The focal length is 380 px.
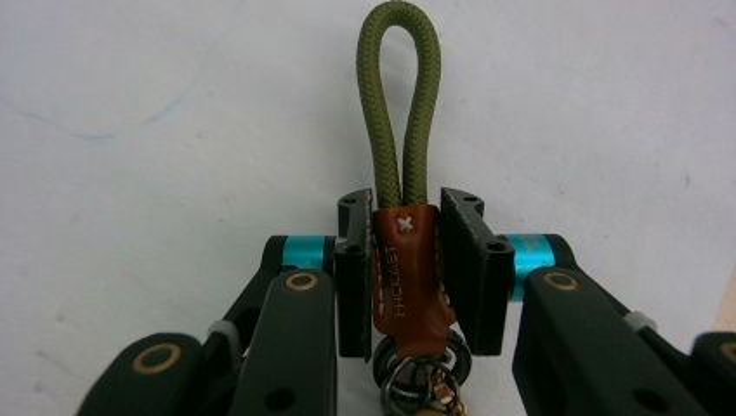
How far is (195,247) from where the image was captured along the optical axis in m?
0.12

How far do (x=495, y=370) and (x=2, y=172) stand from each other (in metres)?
0.17

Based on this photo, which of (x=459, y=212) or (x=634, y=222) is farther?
(x=634, y=222)

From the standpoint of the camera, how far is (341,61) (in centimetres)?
13.5

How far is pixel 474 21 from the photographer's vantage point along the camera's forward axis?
139 millimetres

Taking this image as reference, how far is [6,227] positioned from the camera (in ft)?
0.40

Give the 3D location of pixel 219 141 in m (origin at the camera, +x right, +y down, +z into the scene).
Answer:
(-0.051, -0.023, 0.128)

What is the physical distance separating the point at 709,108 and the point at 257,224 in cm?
16.4

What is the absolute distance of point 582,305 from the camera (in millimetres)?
61

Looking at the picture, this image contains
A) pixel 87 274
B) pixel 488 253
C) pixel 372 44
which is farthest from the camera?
pixel 87 274

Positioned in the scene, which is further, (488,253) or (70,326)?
(70,326)

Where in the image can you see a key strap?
(400, 130)

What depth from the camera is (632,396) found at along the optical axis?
4.5 centimetres

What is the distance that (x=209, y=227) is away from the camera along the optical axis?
12.3cm

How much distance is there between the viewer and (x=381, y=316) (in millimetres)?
86

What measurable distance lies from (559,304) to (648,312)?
8.6cm

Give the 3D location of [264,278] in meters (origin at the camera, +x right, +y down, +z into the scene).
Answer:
(-0.022, 0.015, 0.080)

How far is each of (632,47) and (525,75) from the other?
0.141 feet
